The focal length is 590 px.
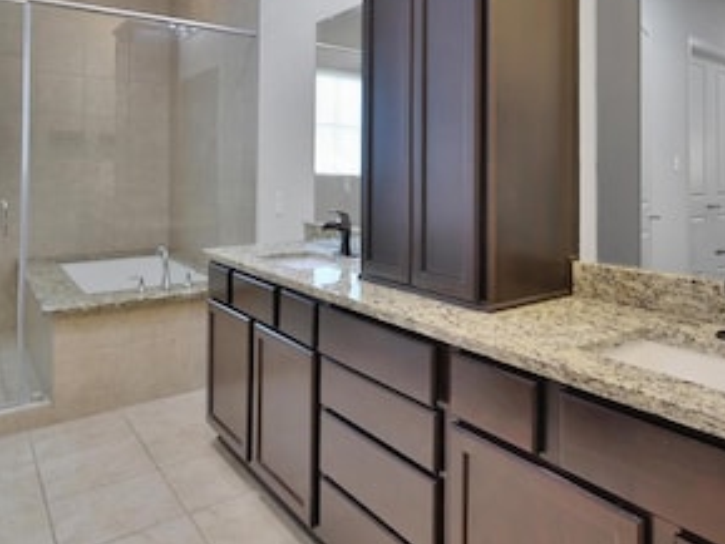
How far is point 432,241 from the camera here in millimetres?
1689

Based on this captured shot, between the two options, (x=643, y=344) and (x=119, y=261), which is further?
(x=119, y=261)

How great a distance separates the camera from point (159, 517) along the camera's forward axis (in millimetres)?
2337

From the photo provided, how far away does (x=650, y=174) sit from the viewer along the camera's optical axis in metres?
1.52

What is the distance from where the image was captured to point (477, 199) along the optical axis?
1533mm

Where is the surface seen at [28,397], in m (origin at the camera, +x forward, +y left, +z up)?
(3.27, 1.64, -0.57)

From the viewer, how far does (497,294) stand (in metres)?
1.56

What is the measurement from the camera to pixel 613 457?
1066 mm

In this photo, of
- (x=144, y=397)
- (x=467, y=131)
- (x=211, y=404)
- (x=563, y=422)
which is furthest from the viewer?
(x=144, y=397)

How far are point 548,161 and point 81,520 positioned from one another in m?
2.03

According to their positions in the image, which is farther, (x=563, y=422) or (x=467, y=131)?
(x=467, y=131)

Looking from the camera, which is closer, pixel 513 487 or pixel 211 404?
pixel 513 487

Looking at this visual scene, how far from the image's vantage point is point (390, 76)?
5.90 ft

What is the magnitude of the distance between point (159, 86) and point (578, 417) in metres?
3.97

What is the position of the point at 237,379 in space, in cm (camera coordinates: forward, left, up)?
(249, 47, -39)

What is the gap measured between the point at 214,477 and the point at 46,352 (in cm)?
127

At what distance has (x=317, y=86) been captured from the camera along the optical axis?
2.92 m

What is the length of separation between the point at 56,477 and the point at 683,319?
8.05 ft

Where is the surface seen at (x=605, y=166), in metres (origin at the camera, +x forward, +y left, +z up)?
(1.63, -0.72, 0.32)

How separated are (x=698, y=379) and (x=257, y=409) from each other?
158 centimetres

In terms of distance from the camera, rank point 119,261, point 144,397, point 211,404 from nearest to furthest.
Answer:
point 211,404 → point 144,397 → point 119,261

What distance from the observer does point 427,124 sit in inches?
65.3

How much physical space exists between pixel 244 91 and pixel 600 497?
10.8ft
